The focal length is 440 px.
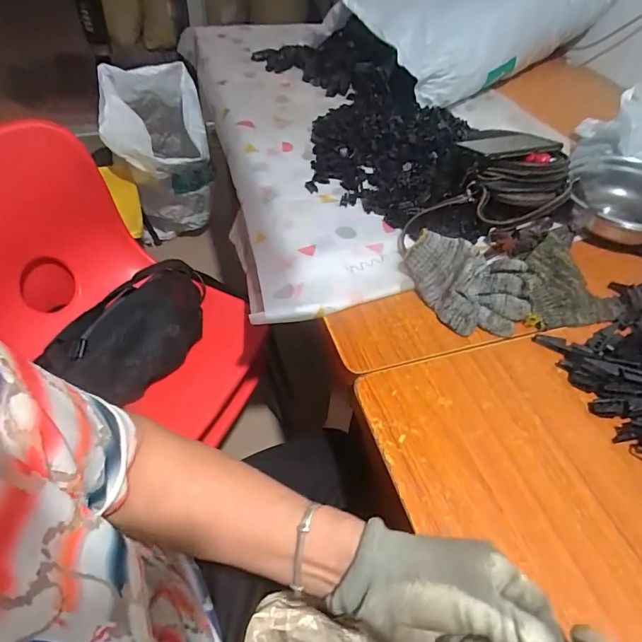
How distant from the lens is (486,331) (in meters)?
0.541

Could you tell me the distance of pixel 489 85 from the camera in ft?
3.259

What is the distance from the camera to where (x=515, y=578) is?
11.77 inches

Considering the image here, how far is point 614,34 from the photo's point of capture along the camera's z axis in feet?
3.702

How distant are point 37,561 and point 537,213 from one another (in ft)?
2.209

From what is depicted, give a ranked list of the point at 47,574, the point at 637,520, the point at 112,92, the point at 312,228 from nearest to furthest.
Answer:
the point at 47,574, the point at 637,520, the point at 312,228, the point at 112,92

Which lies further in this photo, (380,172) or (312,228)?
(380,172)

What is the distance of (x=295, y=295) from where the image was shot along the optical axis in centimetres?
57.5

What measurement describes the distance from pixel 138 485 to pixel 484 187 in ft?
1.969

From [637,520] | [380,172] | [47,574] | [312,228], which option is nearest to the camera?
[47,574]

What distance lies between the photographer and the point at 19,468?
0.210 metres

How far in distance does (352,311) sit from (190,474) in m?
0.289

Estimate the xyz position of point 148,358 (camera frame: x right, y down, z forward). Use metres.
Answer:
(-0.263, 0.057, 0.673)

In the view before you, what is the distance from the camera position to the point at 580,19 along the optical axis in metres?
1.104

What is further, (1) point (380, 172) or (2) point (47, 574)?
(1) point (380, 172)

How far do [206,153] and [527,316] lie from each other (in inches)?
35.40

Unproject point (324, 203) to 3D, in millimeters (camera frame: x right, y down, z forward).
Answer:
(6, -189, 708)

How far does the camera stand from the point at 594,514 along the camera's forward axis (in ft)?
1.356

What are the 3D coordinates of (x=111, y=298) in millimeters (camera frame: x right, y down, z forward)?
(-333, -35, 701)

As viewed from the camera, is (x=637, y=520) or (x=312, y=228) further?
(x=312, y=228)

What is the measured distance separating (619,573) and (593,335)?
272 mm

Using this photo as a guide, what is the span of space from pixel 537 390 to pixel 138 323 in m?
0.547

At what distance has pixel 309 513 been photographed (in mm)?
317
